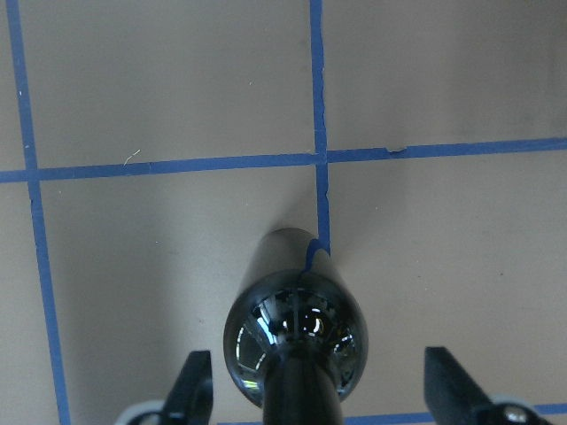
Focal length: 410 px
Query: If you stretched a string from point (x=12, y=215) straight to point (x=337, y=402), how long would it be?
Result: 330 mm
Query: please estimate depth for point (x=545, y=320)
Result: 361 mm
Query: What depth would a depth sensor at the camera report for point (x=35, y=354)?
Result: 363 mm
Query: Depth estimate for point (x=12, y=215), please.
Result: 348 mm
